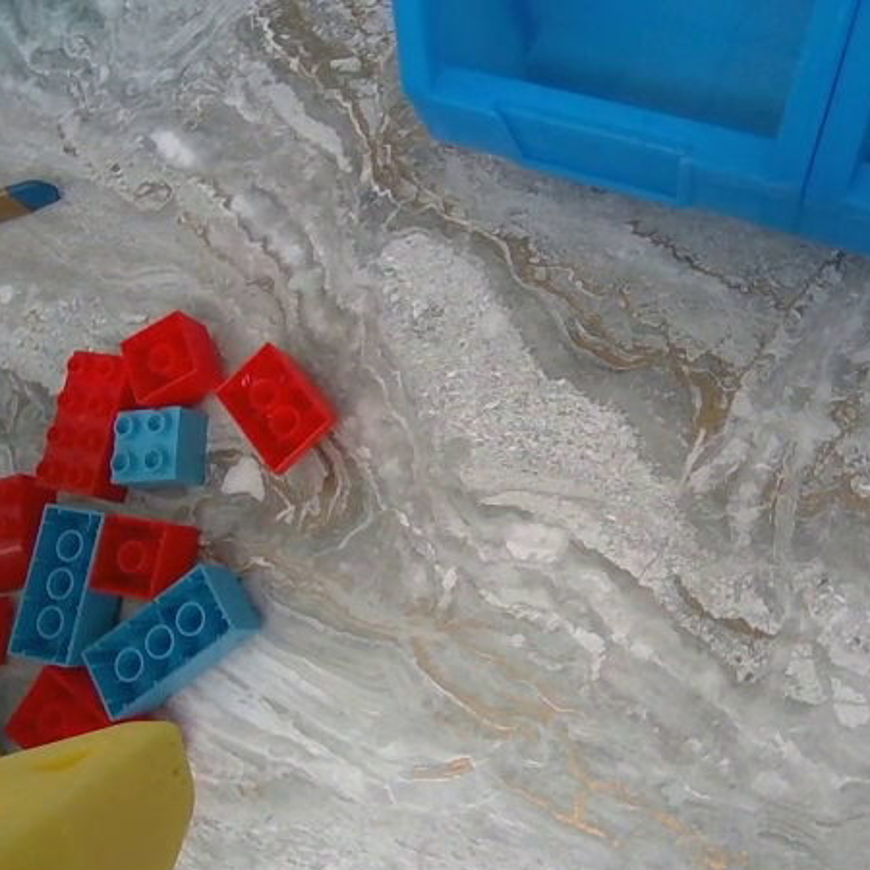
If a spotlight sweeping sideways lit the red lego at (273,401) first and then the longer blue lego at (62,617), which way was it moving, right or left? Format: JSON
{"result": "left"}
Which way would a fan aimed from the red lego at (273,401) at the longer blue lego at (62,617) push the air, left or right as seen by the camera? Format: JSON
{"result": "left"}
